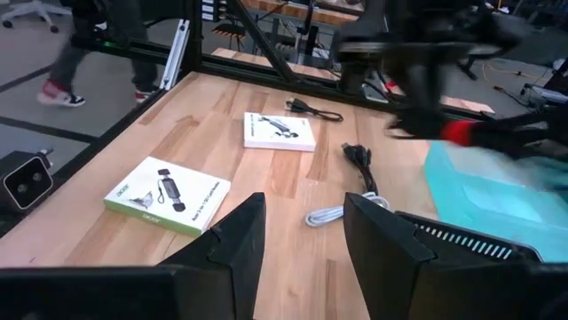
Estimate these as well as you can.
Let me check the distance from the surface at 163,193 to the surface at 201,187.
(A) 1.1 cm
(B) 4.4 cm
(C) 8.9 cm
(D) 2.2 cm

(B)

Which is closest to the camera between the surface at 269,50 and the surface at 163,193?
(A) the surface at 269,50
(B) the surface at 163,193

(B)

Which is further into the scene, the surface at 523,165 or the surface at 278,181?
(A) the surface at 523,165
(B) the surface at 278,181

(A)

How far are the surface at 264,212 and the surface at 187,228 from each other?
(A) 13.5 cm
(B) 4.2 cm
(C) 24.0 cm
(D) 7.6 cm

(C)

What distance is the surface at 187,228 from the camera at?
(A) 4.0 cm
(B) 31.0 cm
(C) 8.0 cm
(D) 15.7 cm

(B)

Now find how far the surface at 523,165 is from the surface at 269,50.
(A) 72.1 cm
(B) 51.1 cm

(B)

